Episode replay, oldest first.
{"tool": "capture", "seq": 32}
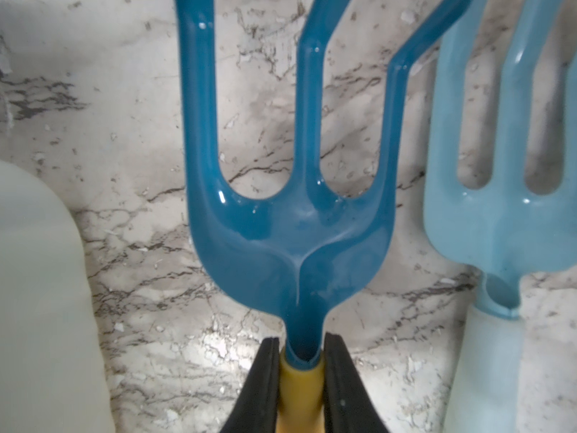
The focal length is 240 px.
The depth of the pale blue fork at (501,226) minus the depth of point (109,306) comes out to -2.4 cm.
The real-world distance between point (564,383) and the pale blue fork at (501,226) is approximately 8.2 cm.
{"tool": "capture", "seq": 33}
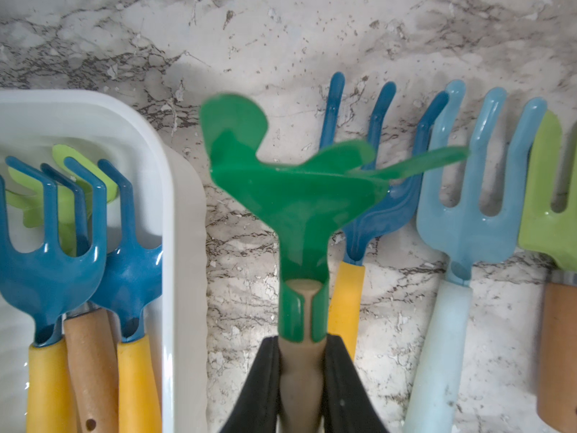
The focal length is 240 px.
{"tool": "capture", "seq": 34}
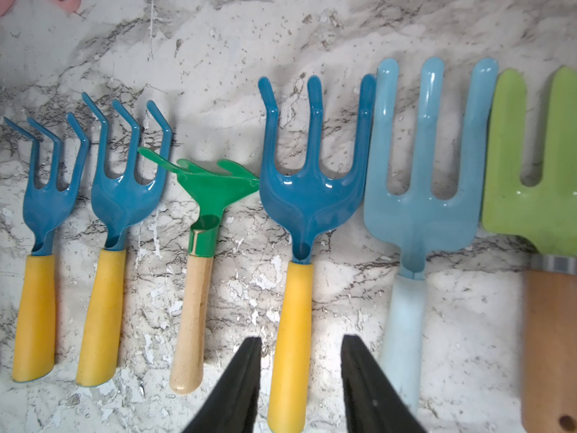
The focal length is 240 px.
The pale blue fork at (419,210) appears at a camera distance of 14.2 cm.
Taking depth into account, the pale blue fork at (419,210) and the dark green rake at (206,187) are 14.2 cm apart.
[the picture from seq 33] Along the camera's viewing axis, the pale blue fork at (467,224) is 15.5 cm out.
